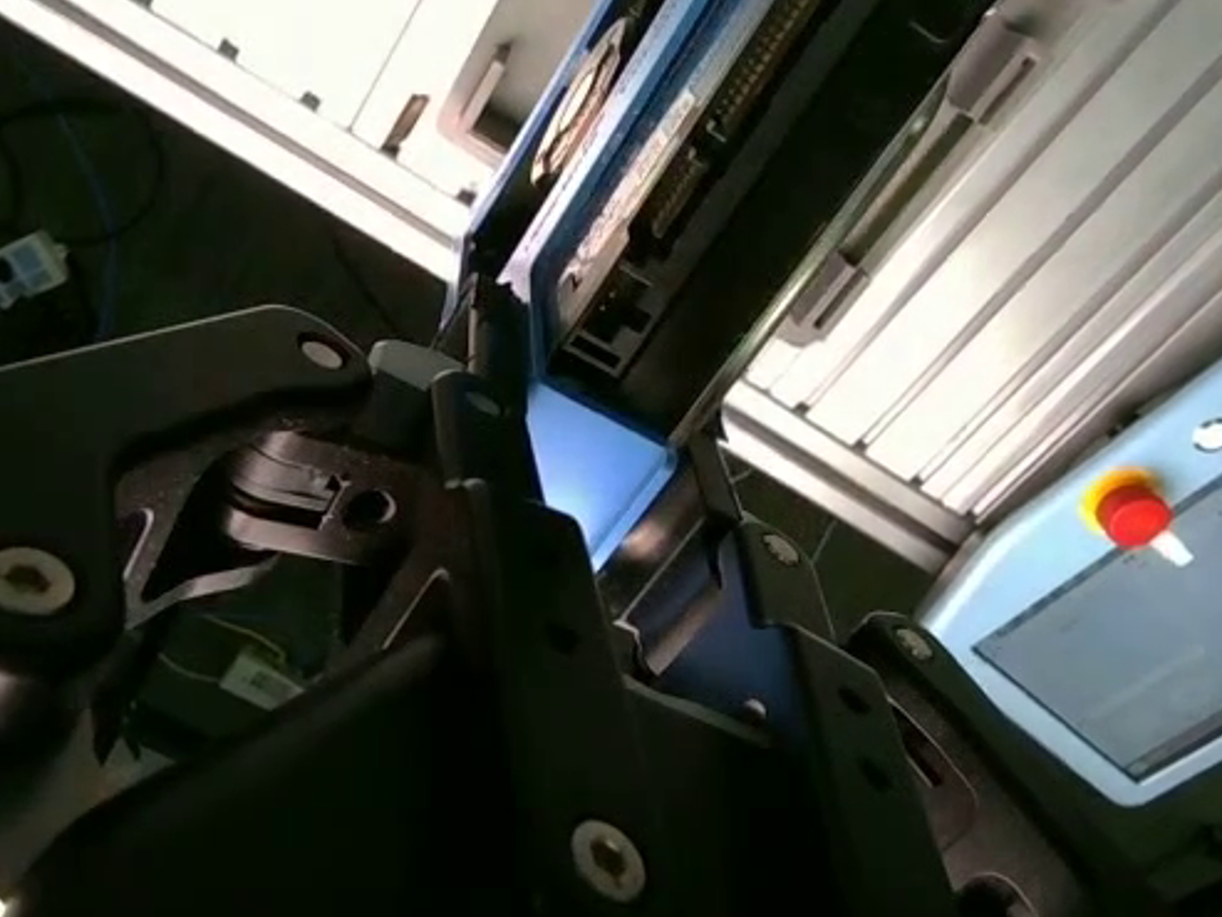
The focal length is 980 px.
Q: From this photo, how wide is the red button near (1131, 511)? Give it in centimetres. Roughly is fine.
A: Best guess: 3 centimetres.
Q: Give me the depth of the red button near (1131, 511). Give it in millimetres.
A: The camera is 457 millimetres from the red button near (1131, 511).
